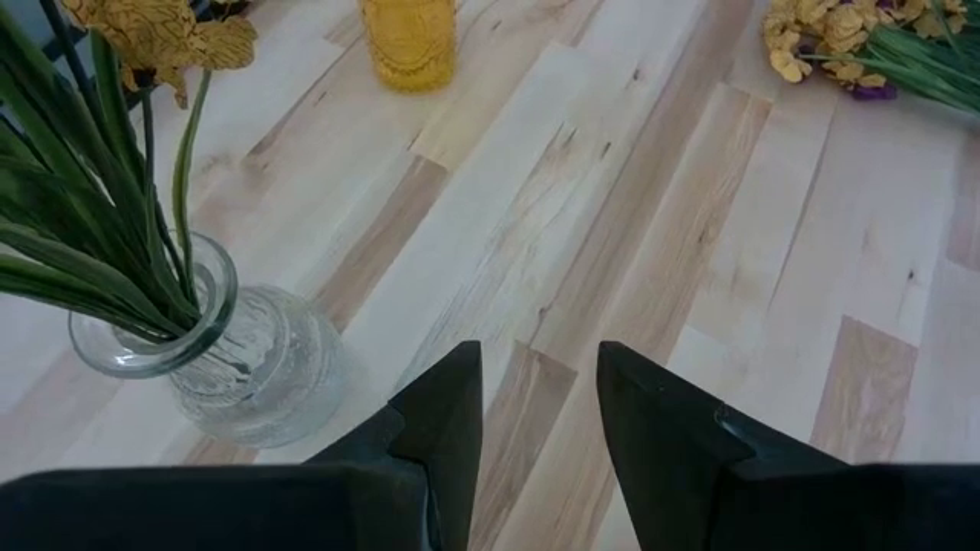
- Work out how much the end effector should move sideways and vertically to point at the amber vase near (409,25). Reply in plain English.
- The lateral and vertical move bringing the gripper in line with the amber vase near (409,25) is 6.6 cm left and 10.1 cm up.
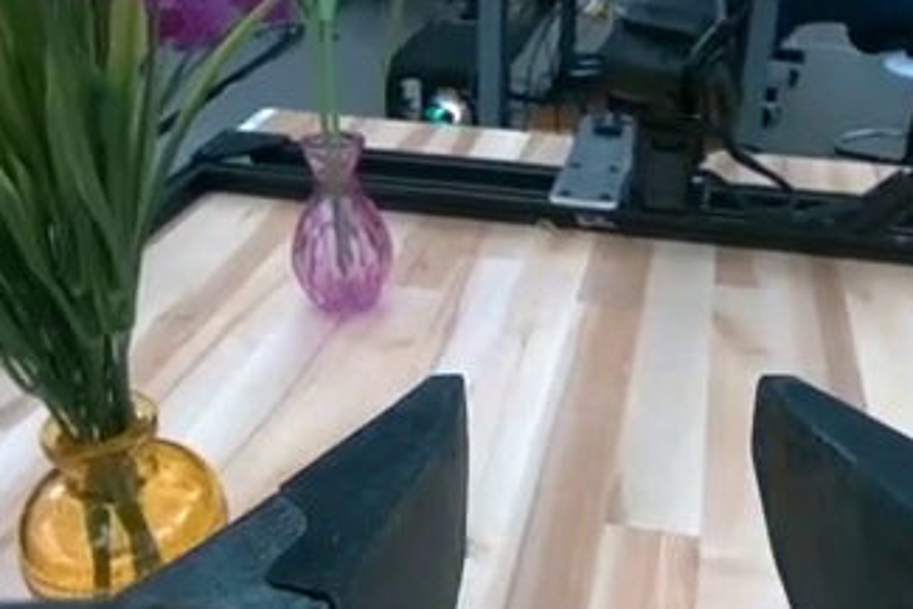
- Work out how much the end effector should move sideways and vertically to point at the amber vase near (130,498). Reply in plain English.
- The lateral and vertical move bringing the gripper in line with the amber vase near (130,498) is 13.7 cm left and 11.2 cm down.
